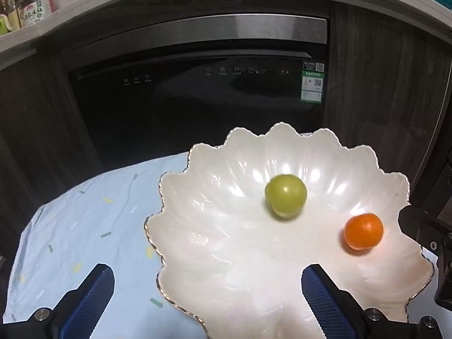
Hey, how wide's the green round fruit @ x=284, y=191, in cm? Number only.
4.8
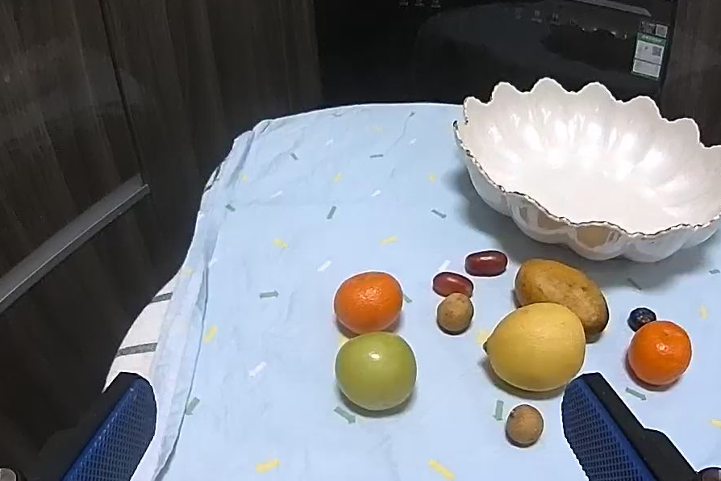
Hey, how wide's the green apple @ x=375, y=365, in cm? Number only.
4.6
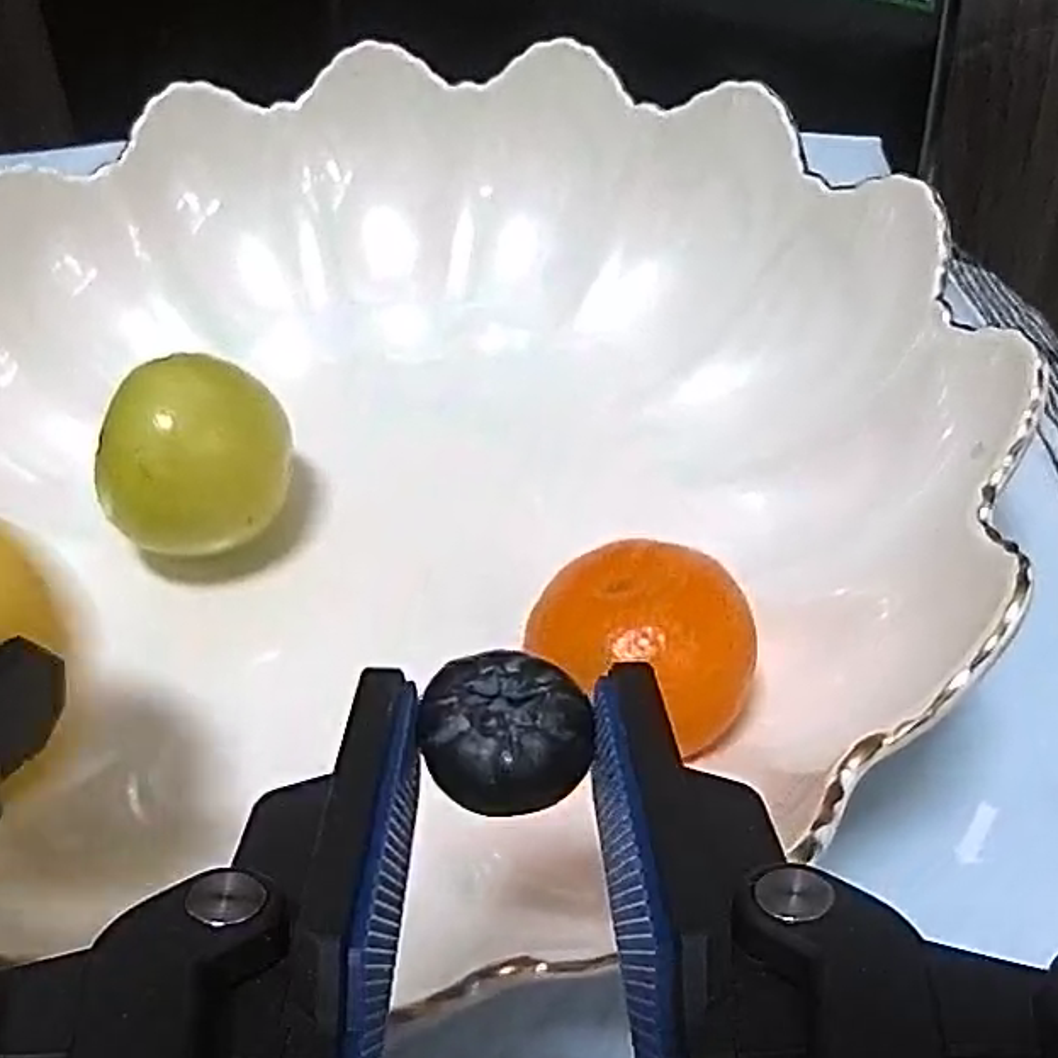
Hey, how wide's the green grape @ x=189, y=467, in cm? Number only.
4.5
